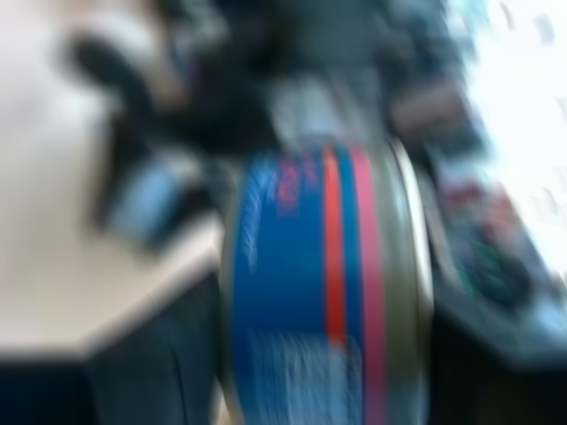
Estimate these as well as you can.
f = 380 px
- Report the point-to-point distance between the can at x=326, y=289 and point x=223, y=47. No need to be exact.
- About 23 centimeters.
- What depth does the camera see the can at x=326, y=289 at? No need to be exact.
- About 8 centimeters.
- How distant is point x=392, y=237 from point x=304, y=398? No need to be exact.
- About 4 centimeters.
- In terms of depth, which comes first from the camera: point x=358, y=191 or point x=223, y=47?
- Point x=358, y=191.
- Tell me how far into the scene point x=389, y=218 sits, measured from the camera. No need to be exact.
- About 8 centimeters.
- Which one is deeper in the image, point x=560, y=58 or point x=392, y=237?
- Point x=560, y=58.
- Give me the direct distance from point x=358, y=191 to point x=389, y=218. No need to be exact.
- About 1 centimeter.
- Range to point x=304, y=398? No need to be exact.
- About 8 centimeters.
